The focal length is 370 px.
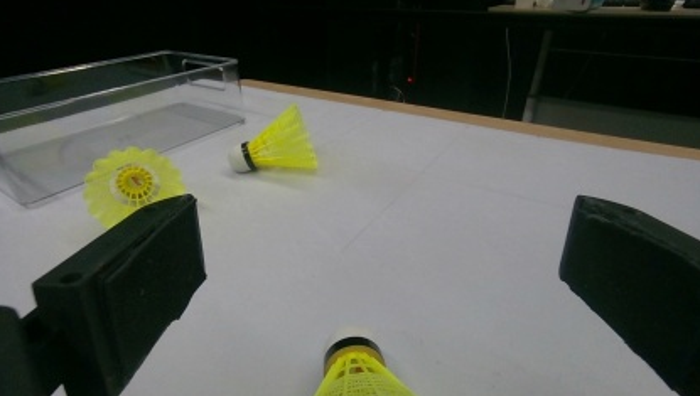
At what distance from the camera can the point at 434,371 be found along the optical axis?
0.172m

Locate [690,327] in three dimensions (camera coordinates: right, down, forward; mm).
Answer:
(57, 22, 61)

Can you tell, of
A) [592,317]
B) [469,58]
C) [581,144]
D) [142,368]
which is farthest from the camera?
[469,58]

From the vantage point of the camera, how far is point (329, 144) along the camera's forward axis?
16.06 inches

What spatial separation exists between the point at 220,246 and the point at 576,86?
1.600 meters

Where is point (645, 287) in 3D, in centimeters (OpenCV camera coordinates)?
(5.5, 1.7, 6.8)

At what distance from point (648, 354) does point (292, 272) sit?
189mm

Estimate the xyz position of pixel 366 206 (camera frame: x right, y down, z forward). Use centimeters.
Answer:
(1.4, 0.7, 29.7)

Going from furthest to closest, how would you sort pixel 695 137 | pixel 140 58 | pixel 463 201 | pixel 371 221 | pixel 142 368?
pixel 695 137 > pixel 140 58 > pixel 463 201 > pixel 371 221 > pixel 142 368

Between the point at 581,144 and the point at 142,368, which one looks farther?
the point at 581,144

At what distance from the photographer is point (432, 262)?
0.239 metres

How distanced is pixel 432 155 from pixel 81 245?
311mm

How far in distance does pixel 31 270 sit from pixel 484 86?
1.661 m

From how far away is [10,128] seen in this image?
0.909 feet

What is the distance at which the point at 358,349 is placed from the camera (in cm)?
15.3

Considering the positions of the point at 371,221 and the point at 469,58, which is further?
the point at 469,58

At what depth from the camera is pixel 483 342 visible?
0.186 meters

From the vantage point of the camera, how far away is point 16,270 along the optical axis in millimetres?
240

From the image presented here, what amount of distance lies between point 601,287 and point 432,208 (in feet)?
0.710

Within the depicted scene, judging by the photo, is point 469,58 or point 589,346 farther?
point 469,58

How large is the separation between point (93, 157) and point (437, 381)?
13.54 inches

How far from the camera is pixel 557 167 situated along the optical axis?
351 millimetres

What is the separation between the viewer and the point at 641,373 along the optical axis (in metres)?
0.170
